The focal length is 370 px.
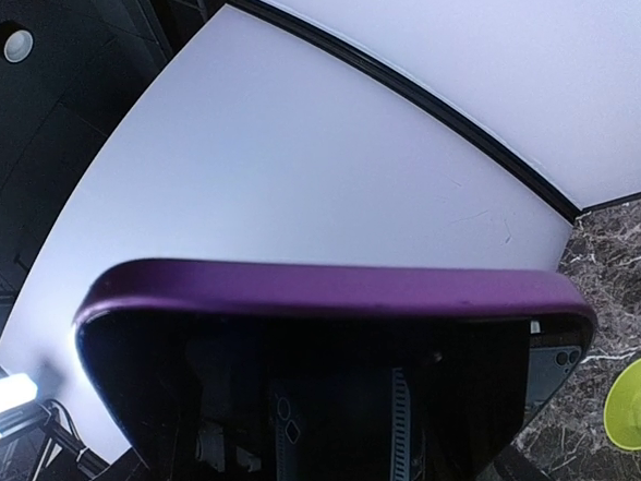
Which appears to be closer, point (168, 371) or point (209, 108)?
point (168, 371)

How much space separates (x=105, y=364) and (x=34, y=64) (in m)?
2.88

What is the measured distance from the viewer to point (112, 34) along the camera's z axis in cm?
218.4

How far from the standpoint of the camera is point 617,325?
1.400 ft

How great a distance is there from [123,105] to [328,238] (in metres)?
2.72

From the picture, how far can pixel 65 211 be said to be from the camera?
0.67 meters

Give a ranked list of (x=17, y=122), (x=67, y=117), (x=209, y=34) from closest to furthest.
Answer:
(x=209, y=34), (x=17, y=122), (x=67, y=117)

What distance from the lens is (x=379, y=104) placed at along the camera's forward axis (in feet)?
2.44

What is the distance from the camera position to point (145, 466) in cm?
6.1

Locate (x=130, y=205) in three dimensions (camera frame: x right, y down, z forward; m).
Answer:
(-0.378, -0.070, 0.677)

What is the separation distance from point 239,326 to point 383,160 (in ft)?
2.34

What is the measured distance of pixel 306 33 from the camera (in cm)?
73.3

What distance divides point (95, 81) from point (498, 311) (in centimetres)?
320.5

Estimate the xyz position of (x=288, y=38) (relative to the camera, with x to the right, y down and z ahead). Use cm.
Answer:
(-7.1, -45.0, 75.1)

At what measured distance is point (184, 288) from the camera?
0.04 meters

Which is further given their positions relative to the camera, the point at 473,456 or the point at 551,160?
the point at 551,160

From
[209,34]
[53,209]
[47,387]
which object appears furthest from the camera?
[53,209]

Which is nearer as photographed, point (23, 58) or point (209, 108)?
point (209, 108)

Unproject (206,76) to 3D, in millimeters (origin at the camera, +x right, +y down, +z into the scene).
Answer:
(-244, -351, 726)

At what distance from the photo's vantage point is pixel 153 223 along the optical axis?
675mm

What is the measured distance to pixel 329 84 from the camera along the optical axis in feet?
2.43

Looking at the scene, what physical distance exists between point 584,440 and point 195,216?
740 mm

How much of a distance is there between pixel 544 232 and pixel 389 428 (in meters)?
0.83
